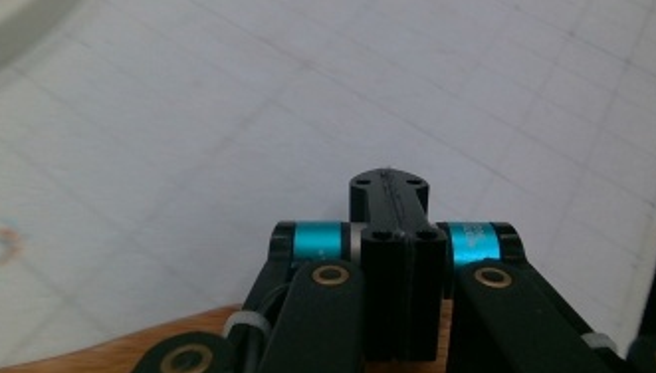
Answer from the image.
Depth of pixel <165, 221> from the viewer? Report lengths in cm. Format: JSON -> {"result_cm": 11.7}
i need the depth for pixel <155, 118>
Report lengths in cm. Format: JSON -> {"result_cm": 13.4}
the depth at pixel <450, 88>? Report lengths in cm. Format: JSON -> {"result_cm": 14.8}
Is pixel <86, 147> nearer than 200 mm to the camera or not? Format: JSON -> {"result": true}
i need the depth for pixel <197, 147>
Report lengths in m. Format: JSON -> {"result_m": 0.129}
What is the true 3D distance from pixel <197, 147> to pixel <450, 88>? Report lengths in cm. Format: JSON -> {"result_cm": 8.7}
